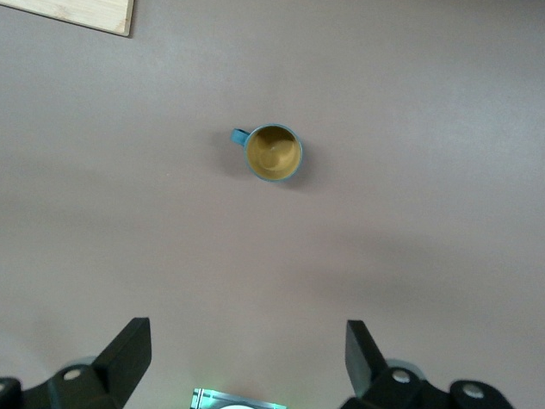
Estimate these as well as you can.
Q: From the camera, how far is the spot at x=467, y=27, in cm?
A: 51.1 centimetres
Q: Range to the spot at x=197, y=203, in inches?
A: 23.0 inches
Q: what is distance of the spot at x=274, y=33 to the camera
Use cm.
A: 52.1 centimetres
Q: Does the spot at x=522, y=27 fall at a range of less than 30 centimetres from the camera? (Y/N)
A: N
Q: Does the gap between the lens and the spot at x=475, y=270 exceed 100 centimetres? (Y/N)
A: N
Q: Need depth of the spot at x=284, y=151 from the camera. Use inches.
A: 22.0 inches
